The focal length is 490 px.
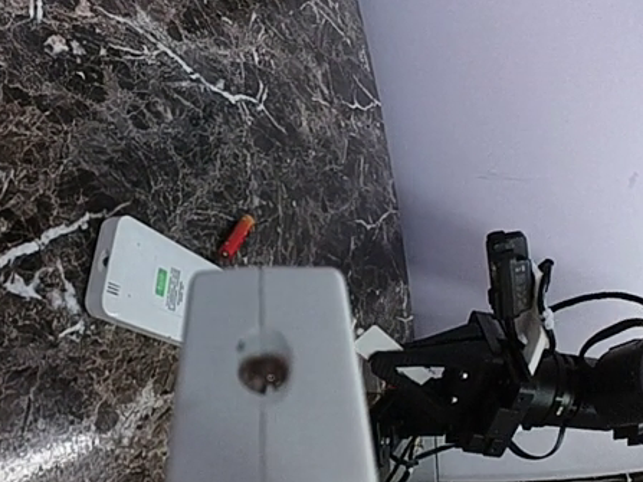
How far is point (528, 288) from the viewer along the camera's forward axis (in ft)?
0.983

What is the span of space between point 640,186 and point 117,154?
762mm

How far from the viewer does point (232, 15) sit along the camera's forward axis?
39.2 centimetres

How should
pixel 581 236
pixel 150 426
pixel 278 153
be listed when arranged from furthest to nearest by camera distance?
pixel 581 236, pixel 278 153, pixel 150 426

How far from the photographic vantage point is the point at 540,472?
29.79 inches

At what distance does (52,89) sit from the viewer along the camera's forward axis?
0.720 feet

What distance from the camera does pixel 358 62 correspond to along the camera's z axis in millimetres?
704

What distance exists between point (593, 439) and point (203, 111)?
2.623 feet

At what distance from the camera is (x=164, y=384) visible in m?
0.271

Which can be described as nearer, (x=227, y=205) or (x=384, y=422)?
(x=227, y=205)

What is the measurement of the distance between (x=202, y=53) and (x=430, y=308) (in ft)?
2.043

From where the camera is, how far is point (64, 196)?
0.729 ft

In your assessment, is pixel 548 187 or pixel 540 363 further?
pixel 548 187

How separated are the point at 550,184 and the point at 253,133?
1.819ft

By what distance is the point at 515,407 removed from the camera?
29.3 centimetres

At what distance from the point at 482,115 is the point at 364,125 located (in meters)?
0.245

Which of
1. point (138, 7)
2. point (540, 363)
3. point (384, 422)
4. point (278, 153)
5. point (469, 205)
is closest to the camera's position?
point (138, 7)

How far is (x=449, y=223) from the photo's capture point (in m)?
0.821

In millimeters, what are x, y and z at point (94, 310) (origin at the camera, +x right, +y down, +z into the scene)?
(-110, 35, 222)

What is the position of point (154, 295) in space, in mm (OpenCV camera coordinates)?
(-88, 30, 250)

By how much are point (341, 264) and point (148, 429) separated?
1.038 ft

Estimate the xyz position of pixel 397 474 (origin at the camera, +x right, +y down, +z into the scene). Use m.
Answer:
(0.108, 0.311, 0.611)

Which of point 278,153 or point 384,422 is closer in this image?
point 278,153
